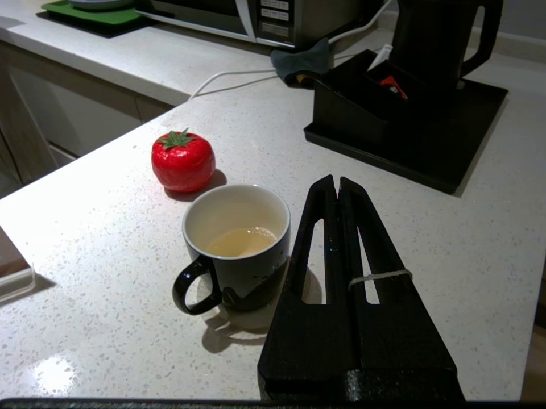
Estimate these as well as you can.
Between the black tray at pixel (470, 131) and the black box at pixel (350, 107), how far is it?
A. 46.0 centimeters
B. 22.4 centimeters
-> B
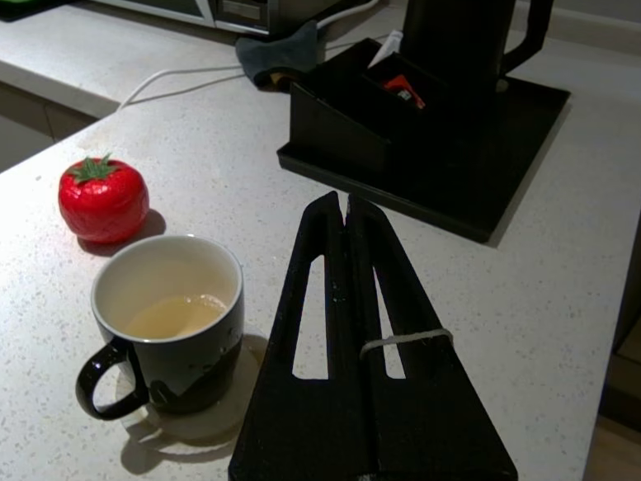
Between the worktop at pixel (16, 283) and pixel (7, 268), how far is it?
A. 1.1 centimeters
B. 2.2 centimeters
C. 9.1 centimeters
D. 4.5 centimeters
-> B
